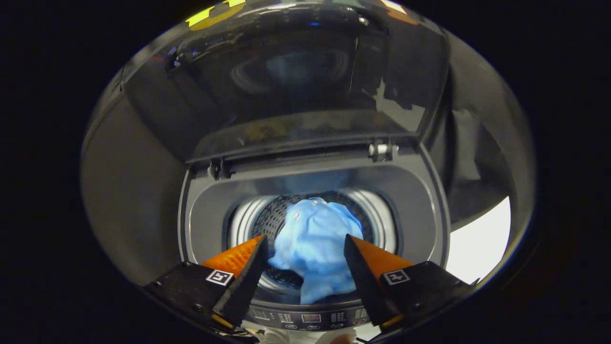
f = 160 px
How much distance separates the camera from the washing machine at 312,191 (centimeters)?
24.3 centimeters from the camera.
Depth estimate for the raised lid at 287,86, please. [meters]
Somewhere near 0.125 meters.
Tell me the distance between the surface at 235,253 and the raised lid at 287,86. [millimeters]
I'd say 178 millimeters.
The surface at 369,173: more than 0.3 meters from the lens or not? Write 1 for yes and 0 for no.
0
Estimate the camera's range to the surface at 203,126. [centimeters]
15.0 centimeters, roughly.
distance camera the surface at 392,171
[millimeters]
It's about 189 millimeters away.
